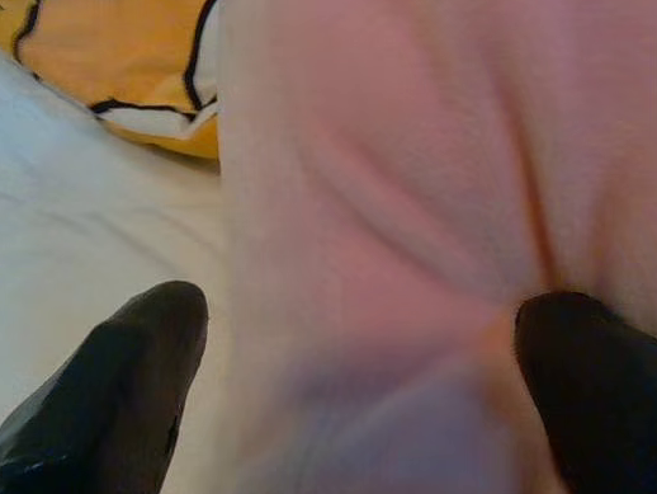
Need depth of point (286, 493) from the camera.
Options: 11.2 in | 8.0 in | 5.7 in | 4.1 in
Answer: 4.1 in
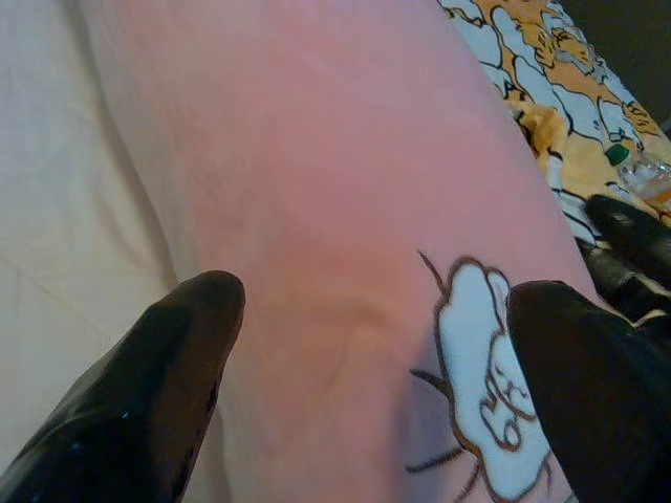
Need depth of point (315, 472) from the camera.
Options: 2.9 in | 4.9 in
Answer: 4.9 in
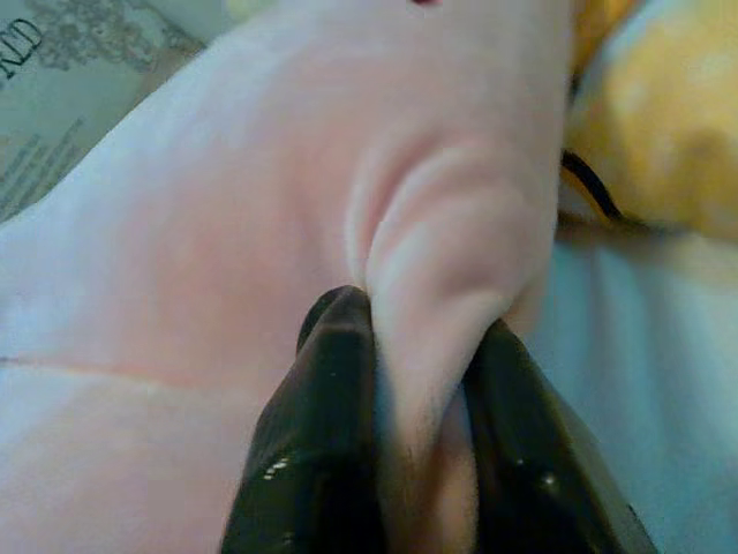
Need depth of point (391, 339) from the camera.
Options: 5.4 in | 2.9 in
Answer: 2.9 in
